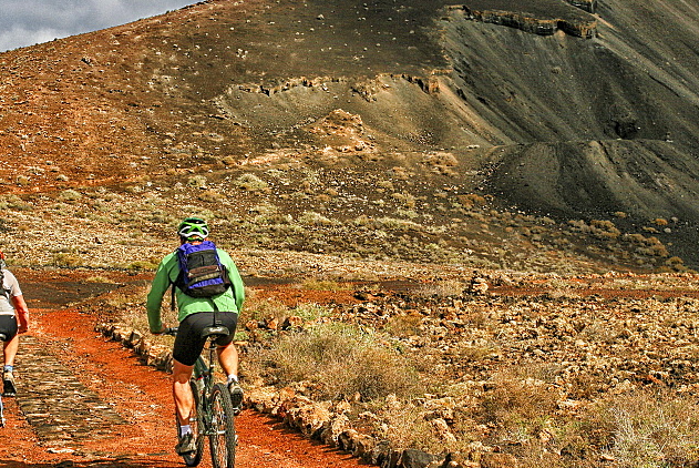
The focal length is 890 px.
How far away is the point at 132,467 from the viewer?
7676 millimetres

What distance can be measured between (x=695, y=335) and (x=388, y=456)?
9.59 metres

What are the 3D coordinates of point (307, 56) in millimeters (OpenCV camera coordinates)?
(-2713, -11483, 57521)

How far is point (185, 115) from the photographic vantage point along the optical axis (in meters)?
50.0

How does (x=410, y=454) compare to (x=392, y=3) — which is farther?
(x=392, y=3)

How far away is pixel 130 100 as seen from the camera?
50.7m

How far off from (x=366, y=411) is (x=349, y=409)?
0.59 feet

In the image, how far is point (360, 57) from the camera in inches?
2268

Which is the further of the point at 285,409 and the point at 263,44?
the point at 263,44

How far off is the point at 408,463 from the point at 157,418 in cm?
342

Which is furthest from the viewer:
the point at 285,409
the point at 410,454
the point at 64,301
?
the point at 64,301

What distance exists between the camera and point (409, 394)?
34.4ft

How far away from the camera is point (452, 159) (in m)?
47.6

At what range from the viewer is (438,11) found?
6470cm

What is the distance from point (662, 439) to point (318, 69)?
162 feet

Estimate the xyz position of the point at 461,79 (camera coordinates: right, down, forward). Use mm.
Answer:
(7269, -10039, 57563)

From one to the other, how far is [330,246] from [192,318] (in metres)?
29.1

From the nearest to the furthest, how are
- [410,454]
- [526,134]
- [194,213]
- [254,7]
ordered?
1. [410,454]
2. [194,213]
3. [526,134]
4. [254,7]

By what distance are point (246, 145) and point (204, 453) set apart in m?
40.3

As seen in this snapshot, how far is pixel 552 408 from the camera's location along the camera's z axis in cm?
964

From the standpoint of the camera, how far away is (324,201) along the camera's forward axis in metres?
41.2

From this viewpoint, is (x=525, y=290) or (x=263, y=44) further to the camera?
(x=263, y=44)

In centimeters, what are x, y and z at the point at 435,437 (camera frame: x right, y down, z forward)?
(81, 189, 839)
